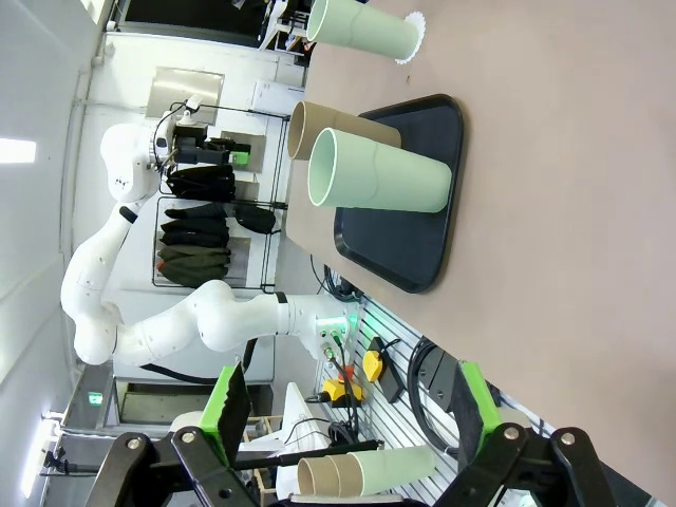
(1) Depth-wise, which is further back, point (529, 290) or point (273, 171)?
Solution: Point (273, 171).
(2) Pick the nearer of point (60, 164) and point (492, 260).
Solution: Point (492, 260).
(3) Find the distance between point (56, 433) and the camera.
Solution: ~8.6 ft.
(4) Report the depth value at point (27, 271).
Solution: ~8.6 ft.
(5) How far away does point (244, 104) sit from the point where this was shot?
Solution: ~12.9 ft.
